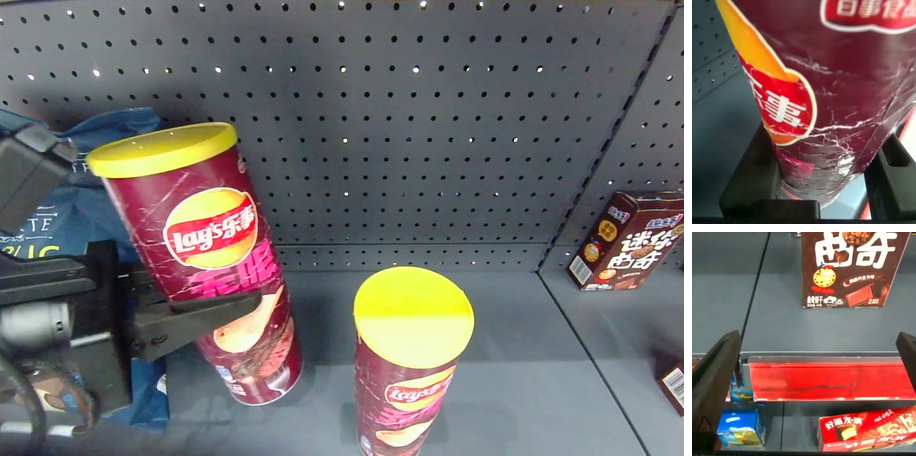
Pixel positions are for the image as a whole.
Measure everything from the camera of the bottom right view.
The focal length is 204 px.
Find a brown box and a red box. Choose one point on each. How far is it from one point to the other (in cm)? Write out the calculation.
Brown box: pixel (852, 266), depth ≈ 18.9 cm
Red box: pixel (875, 428), depth ≈ 44.4 cm
Difference across the image ≈ 28.0 cm
Depth difference = 44.4 - 18.9 = 25.5 cm
Straight-line distance = sqrt(difference across the image^2 + depth difference^2) = sqrt(28.0^2 + 25.5^2) = 37.9 cm
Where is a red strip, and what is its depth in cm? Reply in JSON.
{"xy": [824, 381], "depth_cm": 19.1}
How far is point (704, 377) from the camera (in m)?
0.085
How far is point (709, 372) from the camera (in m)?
0.088
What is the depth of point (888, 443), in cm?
45.9
